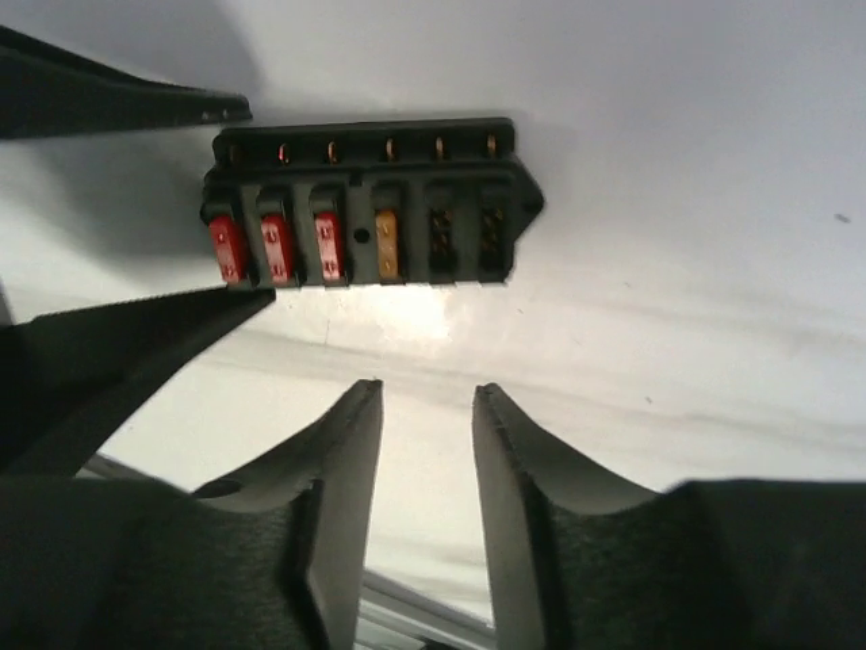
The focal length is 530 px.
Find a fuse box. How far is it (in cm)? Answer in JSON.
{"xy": [374, 202], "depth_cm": 14.8}
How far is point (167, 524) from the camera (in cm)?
4.1
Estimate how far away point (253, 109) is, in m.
0.16
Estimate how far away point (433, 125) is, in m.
0.15
